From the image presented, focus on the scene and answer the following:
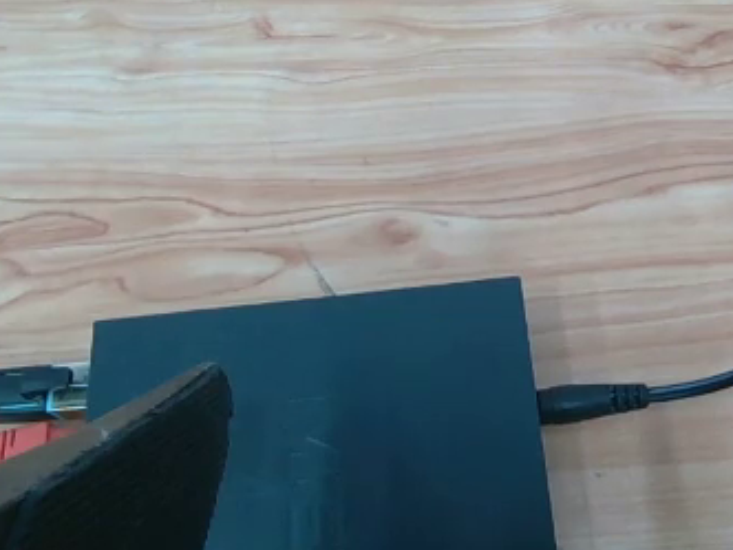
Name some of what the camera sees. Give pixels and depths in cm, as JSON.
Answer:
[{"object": "power jack", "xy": [590, 400], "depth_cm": 18.7}, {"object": "blue-booted plug", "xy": [16, 394], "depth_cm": 21.0}]

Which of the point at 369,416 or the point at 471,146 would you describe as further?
the point at 471,146

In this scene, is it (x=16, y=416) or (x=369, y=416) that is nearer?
(x=369, y=416)

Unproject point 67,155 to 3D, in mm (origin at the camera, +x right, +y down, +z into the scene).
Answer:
(-84, -34, 258)

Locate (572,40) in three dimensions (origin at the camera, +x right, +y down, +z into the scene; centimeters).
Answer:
(6.2, -7.0, 25.0)

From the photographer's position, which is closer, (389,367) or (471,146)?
(389,367)

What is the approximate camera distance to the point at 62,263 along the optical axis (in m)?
0.243

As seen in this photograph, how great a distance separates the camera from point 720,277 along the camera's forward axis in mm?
212

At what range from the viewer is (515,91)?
24.5 centimetres

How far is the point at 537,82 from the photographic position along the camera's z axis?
0.806 feet

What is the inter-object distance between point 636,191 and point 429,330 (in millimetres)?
77

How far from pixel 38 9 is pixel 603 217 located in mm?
188

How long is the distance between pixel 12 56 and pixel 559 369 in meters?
0.192

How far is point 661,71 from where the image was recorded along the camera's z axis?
241 millimetres

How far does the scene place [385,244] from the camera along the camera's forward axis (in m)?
0.231

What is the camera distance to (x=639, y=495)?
7.58 inches

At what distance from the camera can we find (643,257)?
0.218 m

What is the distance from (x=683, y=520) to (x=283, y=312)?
103 millimetres
